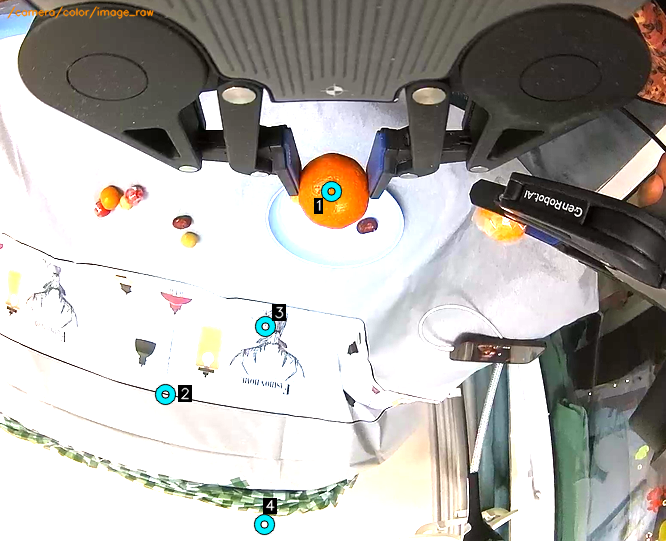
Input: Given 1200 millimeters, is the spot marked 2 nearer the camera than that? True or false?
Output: true
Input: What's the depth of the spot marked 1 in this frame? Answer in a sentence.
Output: The z-distance from the camera to the spot marked 1 is 128 millimeters.
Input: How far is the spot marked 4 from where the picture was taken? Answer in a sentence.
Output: The estimated depth of the spot marked 4 from the camera is 738 millimeters.
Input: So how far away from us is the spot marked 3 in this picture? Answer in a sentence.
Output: From where the picture was taken, the spot marked 3 is about 767 millimeters away.
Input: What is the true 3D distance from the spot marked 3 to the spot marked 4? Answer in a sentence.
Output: Taking depth into account, the spot marked 3 and the spot marked 4 are 637 millimeters apart.
